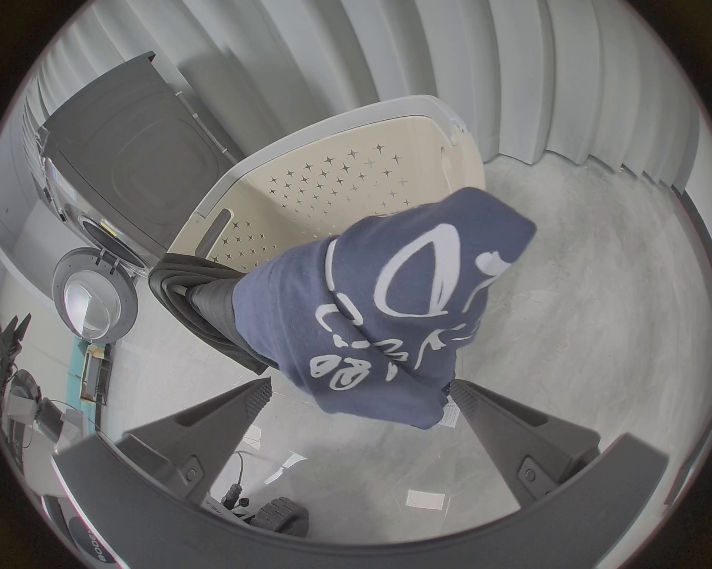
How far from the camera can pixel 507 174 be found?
0.507 meters

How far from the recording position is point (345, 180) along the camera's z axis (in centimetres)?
30.2

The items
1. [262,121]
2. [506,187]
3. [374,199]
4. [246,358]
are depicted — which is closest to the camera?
[246,358]

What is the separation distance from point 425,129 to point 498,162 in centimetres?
63.1

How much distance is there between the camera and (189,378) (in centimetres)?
58.8

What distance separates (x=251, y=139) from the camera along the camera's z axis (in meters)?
0.582

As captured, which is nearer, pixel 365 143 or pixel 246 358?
pixel 365 143

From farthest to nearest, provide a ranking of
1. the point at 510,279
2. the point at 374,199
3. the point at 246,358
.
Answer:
the point at 510,279 → the point at 374,199 → the point at 246,358

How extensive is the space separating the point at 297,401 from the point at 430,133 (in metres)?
0.563

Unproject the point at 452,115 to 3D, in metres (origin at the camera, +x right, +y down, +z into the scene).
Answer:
(0.073, -0.130, 0.109)

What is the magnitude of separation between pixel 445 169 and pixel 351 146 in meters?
0.148

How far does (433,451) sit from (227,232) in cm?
57.1

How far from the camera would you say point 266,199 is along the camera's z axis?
356 mm

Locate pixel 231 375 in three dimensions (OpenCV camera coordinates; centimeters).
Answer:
(-40.5, 29.7, 52.0)

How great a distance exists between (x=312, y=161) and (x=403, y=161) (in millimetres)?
147

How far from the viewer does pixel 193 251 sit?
262 millimetres

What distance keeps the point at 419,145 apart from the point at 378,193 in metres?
0.114

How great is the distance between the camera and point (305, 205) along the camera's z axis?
0.369 metres

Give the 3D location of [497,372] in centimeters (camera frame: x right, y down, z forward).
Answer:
(27.0, 17.0, 30.1)

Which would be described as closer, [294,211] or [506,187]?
[294,211]

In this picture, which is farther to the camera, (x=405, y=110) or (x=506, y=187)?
(x=506, y=187)

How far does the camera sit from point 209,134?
1.360ft

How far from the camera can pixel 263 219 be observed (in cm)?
37.6
